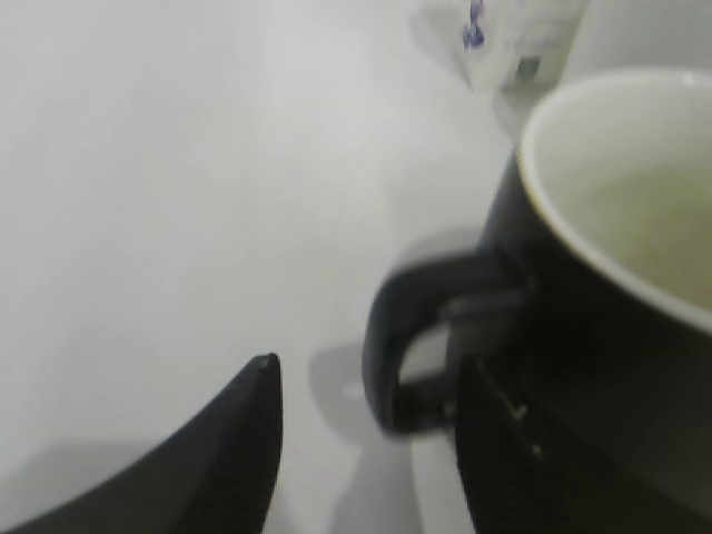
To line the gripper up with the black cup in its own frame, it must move 3.0 cm up.
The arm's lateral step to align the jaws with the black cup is 3.7 cm right.
